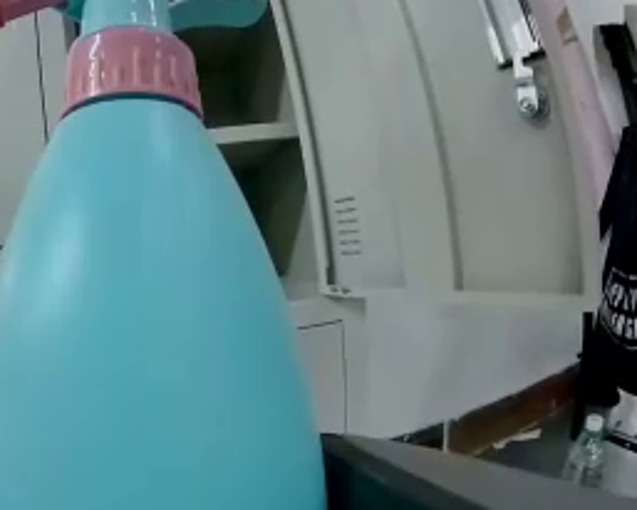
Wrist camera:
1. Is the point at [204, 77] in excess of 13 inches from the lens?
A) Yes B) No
A
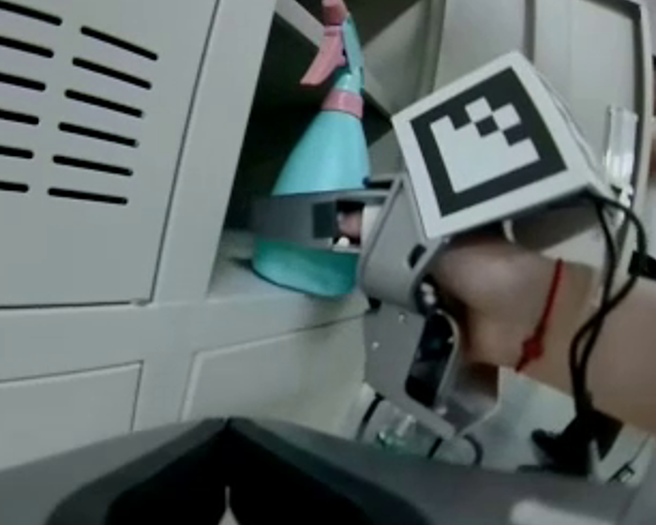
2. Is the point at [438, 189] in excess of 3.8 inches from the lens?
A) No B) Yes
B
